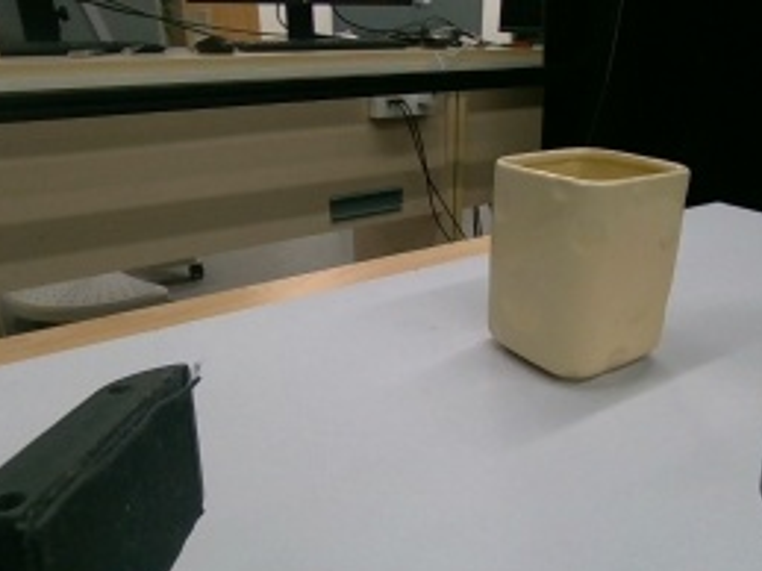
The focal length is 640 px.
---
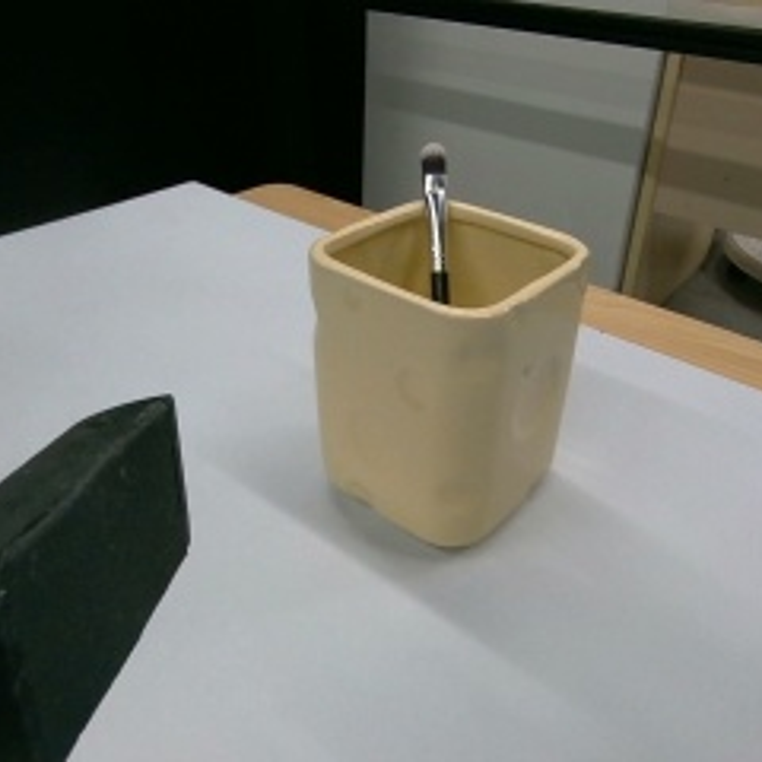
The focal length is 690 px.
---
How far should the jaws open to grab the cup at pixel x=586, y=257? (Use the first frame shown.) About 9.8 centimeters.
